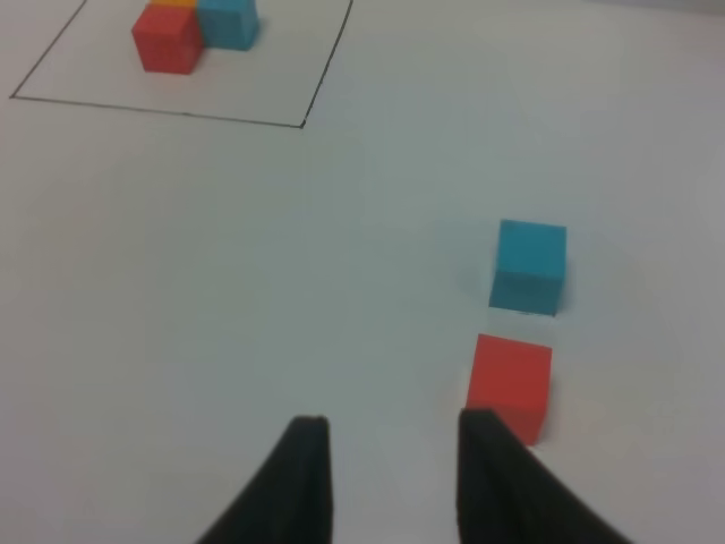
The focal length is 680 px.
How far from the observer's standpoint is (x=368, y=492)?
0.356 m

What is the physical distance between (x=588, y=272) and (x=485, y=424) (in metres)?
0.359

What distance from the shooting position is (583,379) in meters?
0.395

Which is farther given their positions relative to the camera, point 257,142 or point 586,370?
point 257,142

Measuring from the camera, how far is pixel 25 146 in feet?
1.752

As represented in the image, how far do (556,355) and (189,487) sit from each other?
0.722 feet

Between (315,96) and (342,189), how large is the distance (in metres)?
0.109

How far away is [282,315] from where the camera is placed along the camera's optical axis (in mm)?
427

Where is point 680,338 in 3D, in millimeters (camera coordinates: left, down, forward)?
(-191, 37, 410)

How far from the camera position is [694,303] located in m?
0.426

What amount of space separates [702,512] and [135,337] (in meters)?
0.328

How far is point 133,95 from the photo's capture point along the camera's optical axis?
56.6cm

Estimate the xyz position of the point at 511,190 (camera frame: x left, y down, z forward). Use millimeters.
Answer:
(-109, -61, 491)

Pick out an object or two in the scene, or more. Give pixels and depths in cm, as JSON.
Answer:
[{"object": "blue cube", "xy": [529, 264], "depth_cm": 40.3}, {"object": "red cube", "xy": [510, 384], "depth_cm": 35.2}]

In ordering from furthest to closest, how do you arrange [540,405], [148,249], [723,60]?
[723,60]
[148,249]
[540,405]

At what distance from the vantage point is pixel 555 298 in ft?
1.348

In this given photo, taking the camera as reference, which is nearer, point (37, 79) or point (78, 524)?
point (78, 524)

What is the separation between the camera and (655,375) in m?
0.395
